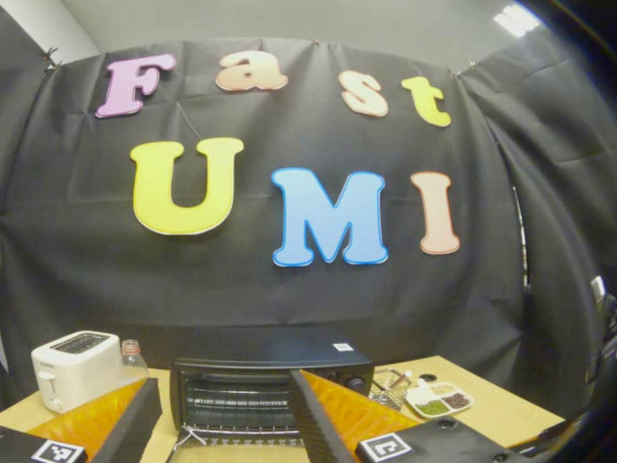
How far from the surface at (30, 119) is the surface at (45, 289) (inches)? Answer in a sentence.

A string stretched from the surface at (45, 289) to the surface at (30, 119) would measure 30.9 inches.

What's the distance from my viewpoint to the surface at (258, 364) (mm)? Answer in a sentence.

The surface at (258, 364) appears at a camera distance of 418 millimeters.

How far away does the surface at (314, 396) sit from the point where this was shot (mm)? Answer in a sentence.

The z-distance from the camera to the surface at (314, 396) is 114 millimeters.

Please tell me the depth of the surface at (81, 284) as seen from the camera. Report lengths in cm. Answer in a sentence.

In camera coordinates, the surface at (81, 284) has a depth of 63.3 centimeters.

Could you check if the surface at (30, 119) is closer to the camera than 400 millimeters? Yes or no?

No.

